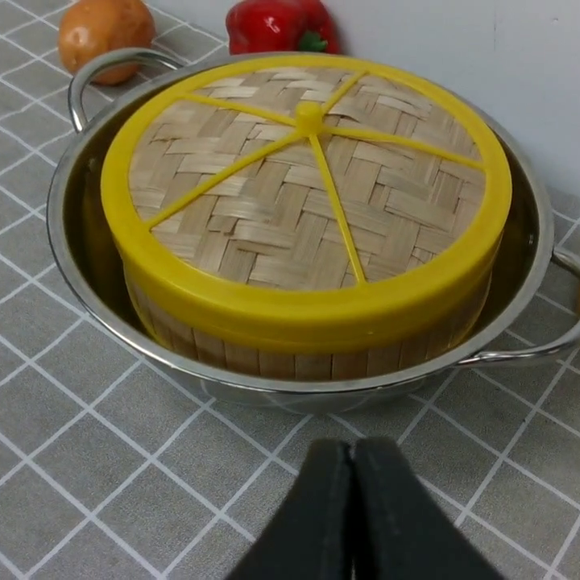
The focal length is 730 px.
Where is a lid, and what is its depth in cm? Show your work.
Pixel: (293, 210)
Opposite edges: (103, 203), (509, 203)
Size in pixels = 509 - 103 = 406 px
Actual size ≈ 21.5 cm
Distance from the camera = focal length × actual size / size in pixels = 730 × 21.5 / 406 = 38.7 cm
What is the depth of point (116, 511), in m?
0.374
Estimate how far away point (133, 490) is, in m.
0.382
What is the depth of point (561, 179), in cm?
55.8
